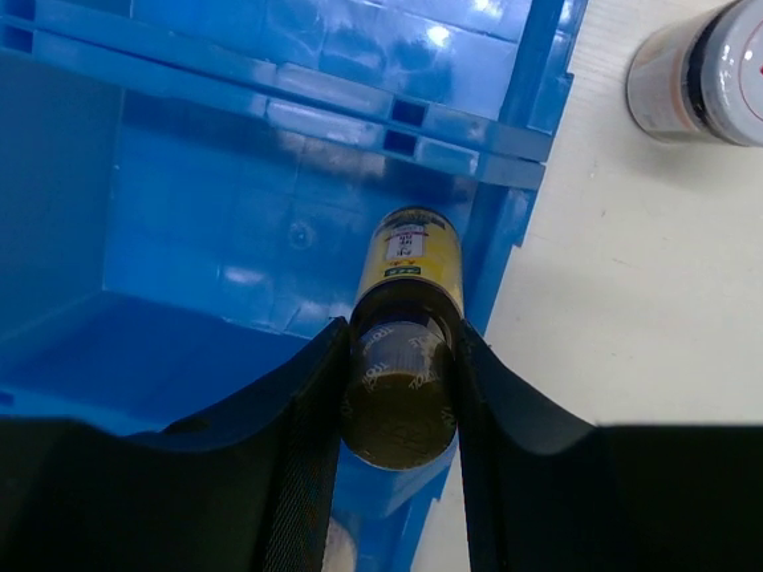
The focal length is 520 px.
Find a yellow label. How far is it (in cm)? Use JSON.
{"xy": [414, 242], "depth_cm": 18.5}
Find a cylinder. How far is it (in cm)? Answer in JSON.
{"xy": [750, 73], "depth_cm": 19.4}
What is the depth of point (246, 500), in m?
0.062
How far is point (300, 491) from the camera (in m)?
0.089
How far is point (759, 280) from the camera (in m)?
0.315
